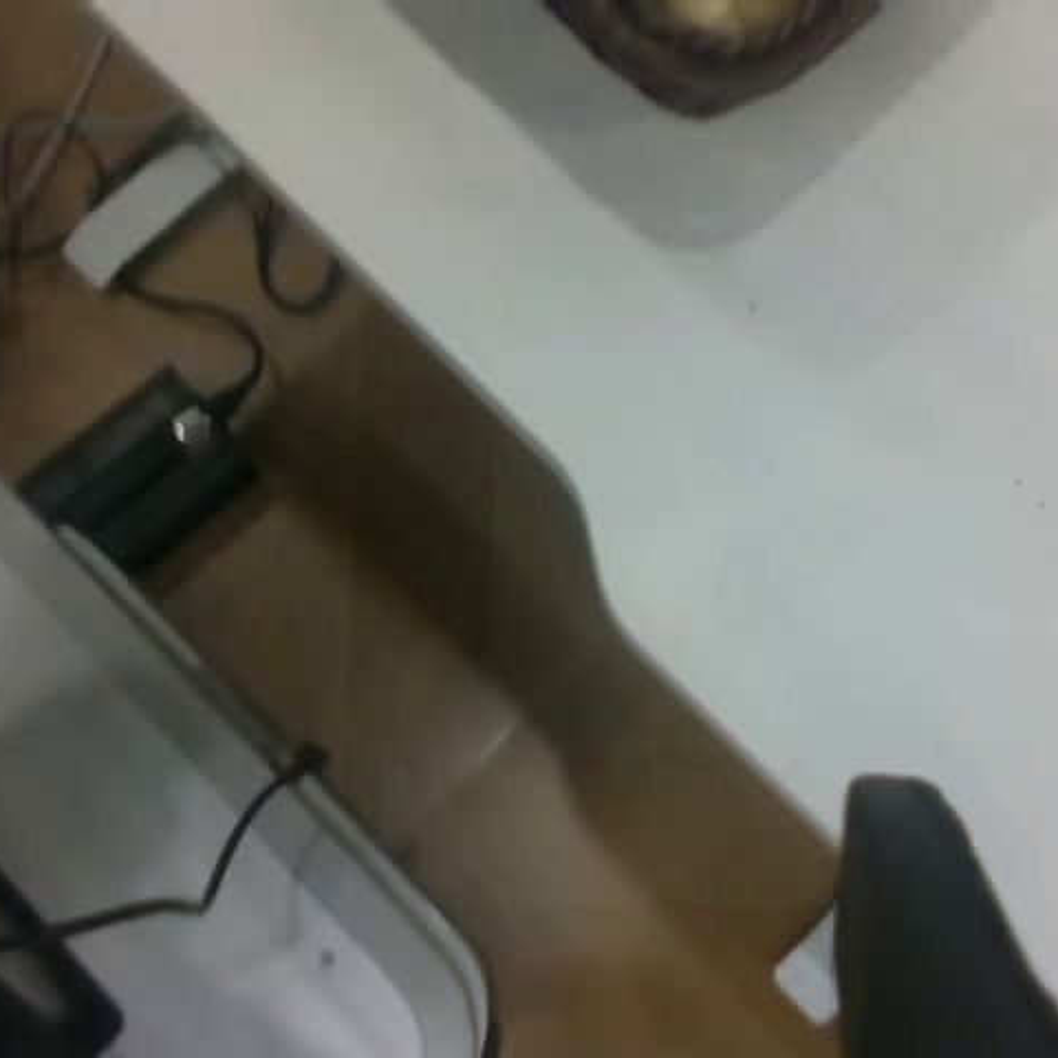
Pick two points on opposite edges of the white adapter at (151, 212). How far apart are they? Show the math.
True span ~ 6.9 cm
Edge pixels: (126, 182), (167, 231)
Span in the image = sqrt((167 - 126)**2 + (231 - 182)**2) = 64 px
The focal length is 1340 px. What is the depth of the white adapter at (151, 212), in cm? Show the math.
Distance = focal length * true span / span in the image = 1340 * 6.9 / 64 = 144.5 cm
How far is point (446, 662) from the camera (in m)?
1.313
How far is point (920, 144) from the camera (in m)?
0.467
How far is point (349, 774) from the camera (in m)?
1.294
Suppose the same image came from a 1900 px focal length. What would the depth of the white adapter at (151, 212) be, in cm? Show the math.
Distance = focal length * true span / span in the image = 1900 * 6.9 / 64 = 204.8 cm
